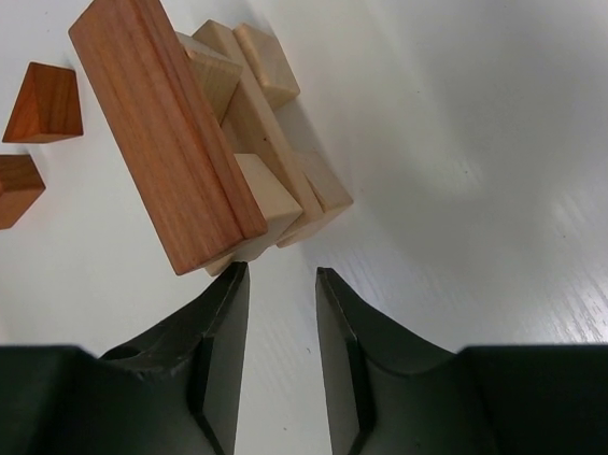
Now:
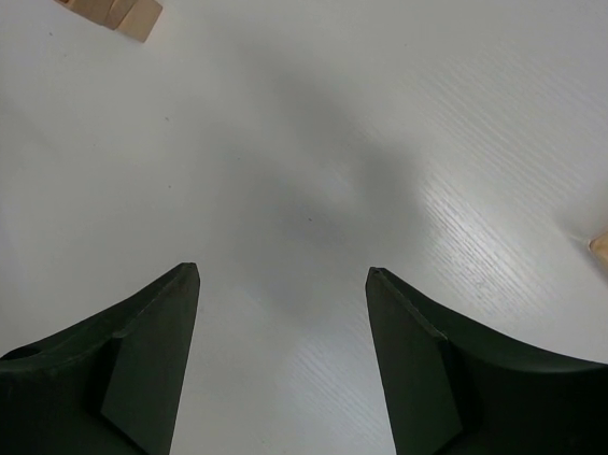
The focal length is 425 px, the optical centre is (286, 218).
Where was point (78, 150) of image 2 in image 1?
hidden
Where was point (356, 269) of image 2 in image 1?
out of view
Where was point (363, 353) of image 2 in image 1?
out of view
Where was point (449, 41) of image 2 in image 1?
out of view
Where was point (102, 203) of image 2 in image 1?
hidden
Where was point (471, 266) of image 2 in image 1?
out of view
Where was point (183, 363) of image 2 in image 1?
on the gripper
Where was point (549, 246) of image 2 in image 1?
out of view
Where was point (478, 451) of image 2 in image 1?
on the gripper
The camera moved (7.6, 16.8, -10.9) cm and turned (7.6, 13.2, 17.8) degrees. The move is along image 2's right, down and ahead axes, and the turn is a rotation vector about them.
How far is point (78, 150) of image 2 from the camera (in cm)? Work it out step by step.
Same point in image 1: hidden, so can't triangulate
Depth by eye ≈ 32.9 cm
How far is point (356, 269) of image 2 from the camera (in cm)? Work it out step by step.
Same point in image 1: out of view, so can't triangulate
Depth by eye ≈ 29.2 cm
